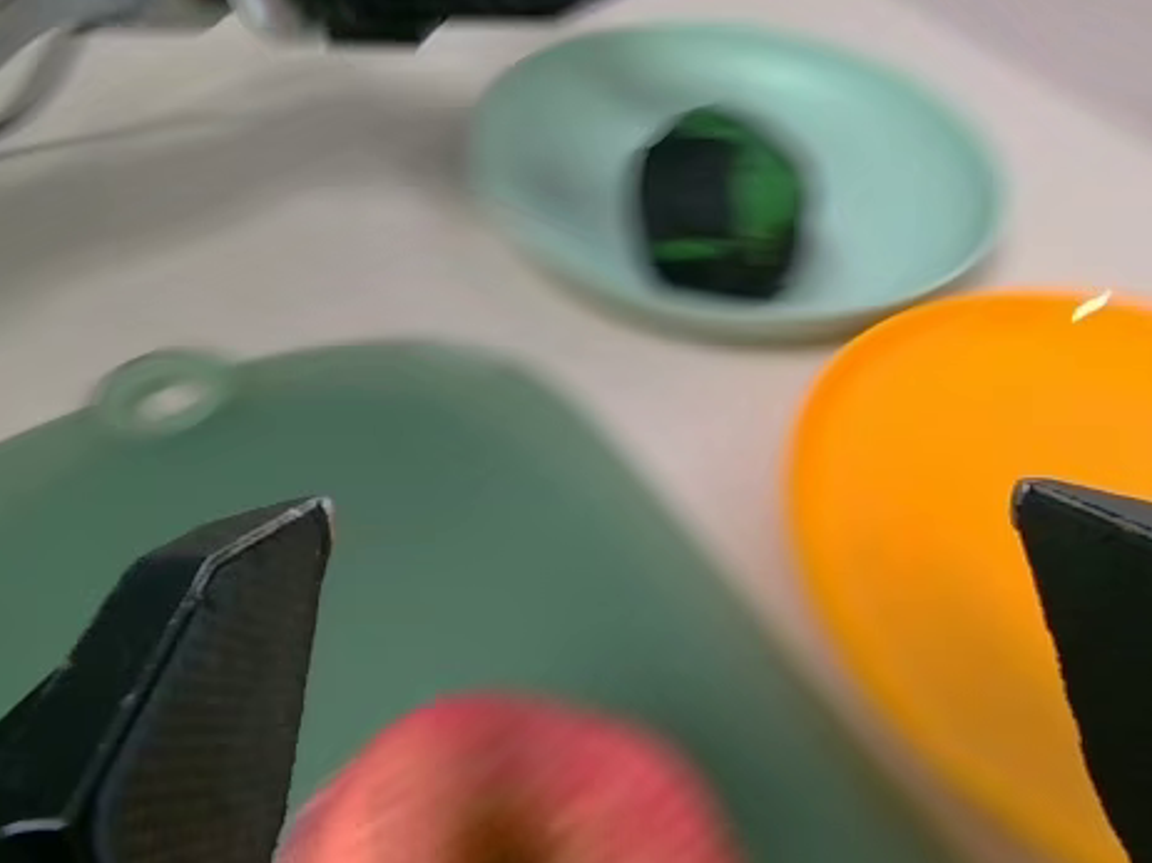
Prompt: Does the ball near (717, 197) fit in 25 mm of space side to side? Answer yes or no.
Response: no

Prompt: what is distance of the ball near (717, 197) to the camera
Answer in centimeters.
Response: Around 31.5 cm.

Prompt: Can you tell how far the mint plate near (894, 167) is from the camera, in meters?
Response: Its depth is about 0.391 m.

